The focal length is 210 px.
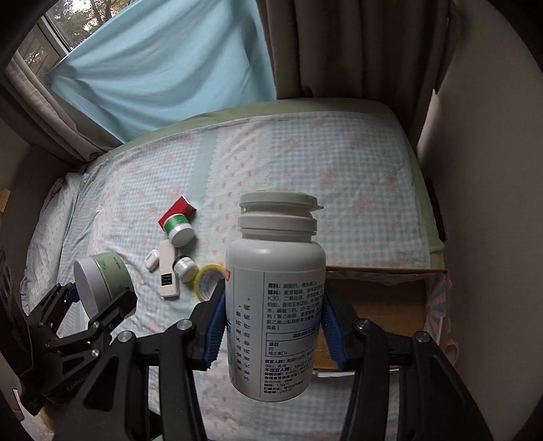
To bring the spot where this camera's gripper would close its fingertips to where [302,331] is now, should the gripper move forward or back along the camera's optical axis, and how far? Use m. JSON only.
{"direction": "back", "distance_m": 0.043}

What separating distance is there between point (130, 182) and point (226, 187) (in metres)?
0.454

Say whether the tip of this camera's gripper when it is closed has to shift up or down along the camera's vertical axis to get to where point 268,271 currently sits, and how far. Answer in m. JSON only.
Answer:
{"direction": "up", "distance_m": 0.021}

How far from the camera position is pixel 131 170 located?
0.684 m

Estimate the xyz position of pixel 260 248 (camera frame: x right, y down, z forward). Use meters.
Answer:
(-0.005, 0.007, 0.087)

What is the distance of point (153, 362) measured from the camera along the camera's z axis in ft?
0.199

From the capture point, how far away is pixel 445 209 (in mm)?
528

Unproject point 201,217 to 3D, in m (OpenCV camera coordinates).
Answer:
(-0.189, -0.040, 0.537)

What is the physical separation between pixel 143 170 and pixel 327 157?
2.161 feet

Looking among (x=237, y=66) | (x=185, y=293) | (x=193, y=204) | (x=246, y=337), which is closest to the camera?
(x=246, y=337)

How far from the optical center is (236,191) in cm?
53.5

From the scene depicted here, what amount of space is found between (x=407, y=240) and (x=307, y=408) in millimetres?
432

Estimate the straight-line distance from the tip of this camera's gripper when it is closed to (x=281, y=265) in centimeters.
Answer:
5.2

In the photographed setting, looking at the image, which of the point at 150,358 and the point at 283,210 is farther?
the point at 283,210

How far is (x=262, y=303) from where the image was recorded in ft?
0.272

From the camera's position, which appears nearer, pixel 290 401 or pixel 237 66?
pixel 290 401

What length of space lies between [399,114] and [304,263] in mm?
800

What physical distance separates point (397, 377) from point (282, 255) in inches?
17.81

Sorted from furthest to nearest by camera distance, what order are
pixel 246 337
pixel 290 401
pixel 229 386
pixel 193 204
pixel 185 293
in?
pixel 193 204 → pixel 185 293 → pixel 229 386 → pixel 290 401 → pixel 246 337

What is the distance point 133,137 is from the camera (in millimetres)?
1023

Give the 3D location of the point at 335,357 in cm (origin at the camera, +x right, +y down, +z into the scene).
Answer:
(2.5, 5.0, 7.0)

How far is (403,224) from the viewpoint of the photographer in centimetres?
41.4

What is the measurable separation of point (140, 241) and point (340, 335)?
2.156ft

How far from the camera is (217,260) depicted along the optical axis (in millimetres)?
489

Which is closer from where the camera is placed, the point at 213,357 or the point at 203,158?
the point at 213,357

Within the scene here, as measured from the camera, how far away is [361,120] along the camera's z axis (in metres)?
0.520

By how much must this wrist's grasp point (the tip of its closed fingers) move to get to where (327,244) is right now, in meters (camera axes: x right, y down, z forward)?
(0.118, -0.009, 0.312)
